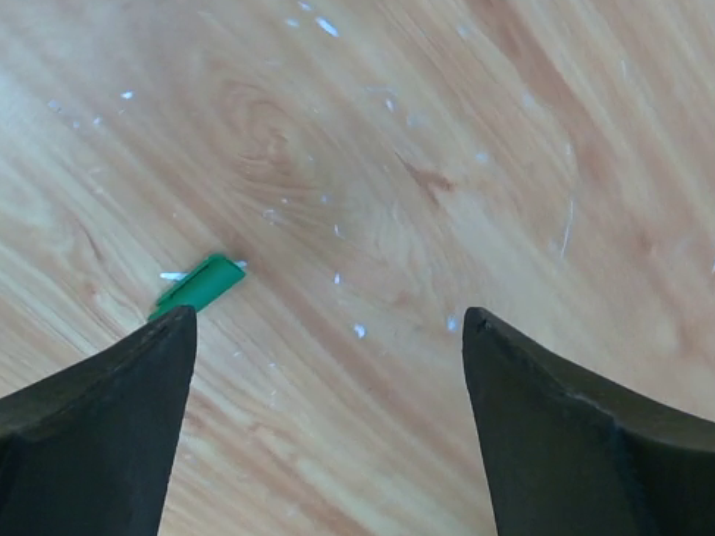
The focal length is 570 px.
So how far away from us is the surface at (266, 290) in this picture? That's 23.7 centimetres.
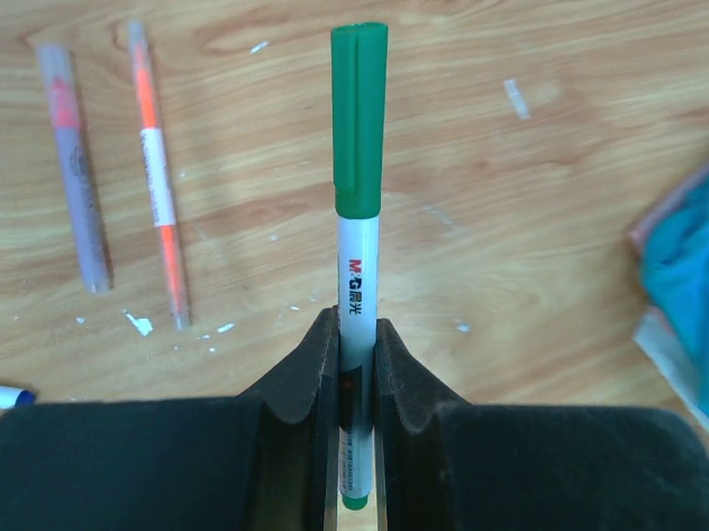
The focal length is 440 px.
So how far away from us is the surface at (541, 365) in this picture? That's 27.4 centimetres.
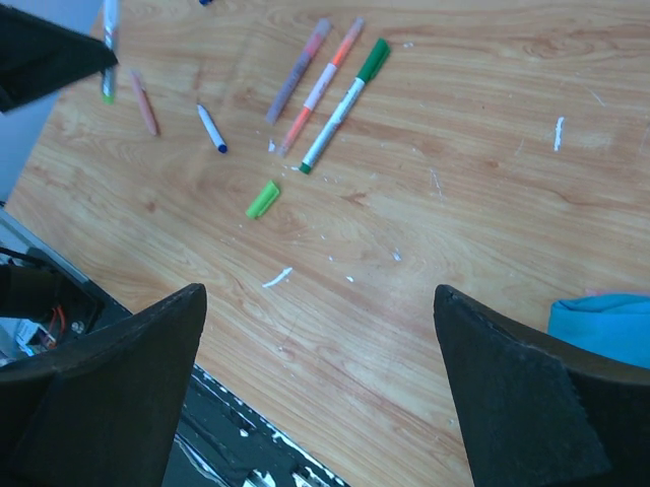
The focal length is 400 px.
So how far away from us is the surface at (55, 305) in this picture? That's 48.4 centimetres.
